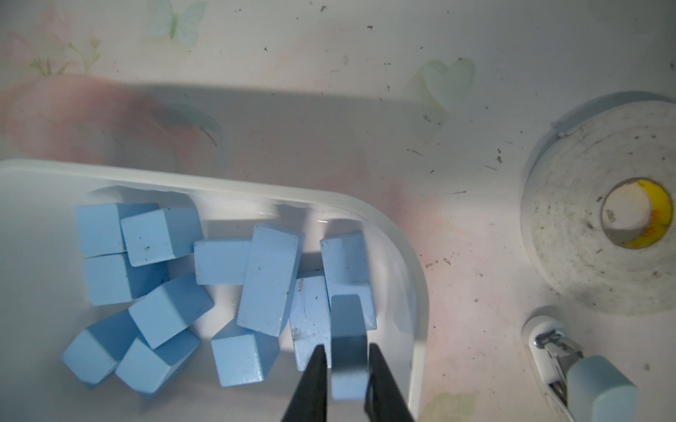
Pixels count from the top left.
The block at (275, 251) less wide than 6.6 centimeters? (Y/N)
Y.

Before I go further, how long is the block at (275, 251), in cm?
I'd put the block at (275, 251) at 6.3 centimeters.

How far is the blue cube at (245, 349) located from the block at (275, 251), in cm?
That's roughly 6.3 centimeters.

